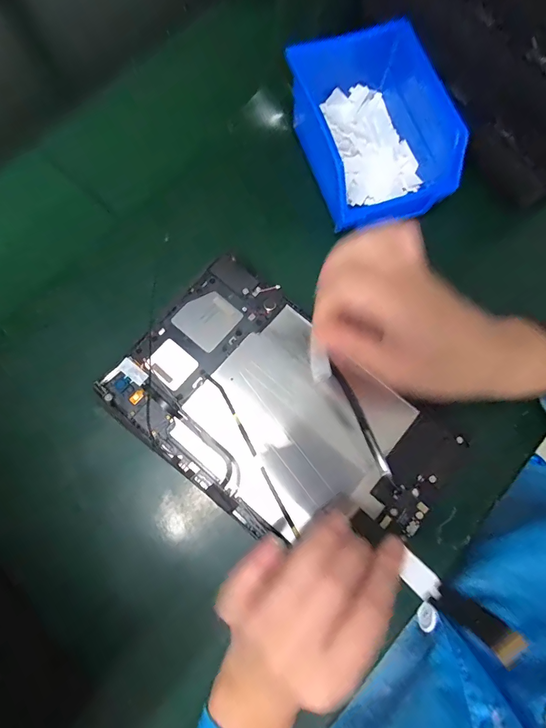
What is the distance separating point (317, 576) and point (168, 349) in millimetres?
187

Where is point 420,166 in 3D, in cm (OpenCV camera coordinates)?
(13.2, -17.7, 34.6)

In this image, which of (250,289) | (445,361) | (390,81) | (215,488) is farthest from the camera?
(390,81)

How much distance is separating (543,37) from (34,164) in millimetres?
457

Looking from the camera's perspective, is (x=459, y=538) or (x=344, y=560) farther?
(x=459, y=538)

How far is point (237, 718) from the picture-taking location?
21.8 centimetres

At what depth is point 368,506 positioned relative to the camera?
26.9cm

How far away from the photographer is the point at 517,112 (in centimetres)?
29.6

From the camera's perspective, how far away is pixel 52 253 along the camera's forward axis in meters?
0.429

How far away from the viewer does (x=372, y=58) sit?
13.87 inches

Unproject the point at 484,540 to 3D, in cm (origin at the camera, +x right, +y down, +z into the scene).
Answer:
(15.9, 13.3, 29.0)

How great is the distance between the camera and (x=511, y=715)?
0.628ft

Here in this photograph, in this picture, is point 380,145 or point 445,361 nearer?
point 445,361

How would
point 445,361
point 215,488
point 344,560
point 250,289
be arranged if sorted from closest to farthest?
1. point 344,560
2. point 445,361
3. point 215,488
4. point 250,289

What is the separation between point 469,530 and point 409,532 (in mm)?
62

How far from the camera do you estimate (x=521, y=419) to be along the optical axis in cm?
30.3

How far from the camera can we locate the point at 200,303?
0.988 feet

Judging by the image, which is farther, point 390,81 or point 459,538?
point 390,81

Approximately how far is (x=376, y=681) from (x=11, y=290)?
0.499 metres

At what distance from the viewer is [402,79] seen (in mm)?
333

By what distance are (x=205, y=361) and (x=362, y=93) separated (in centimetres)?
28.9

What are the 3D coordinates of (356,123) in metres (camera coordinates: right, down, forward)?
(0.076, -0.220, 0.352)
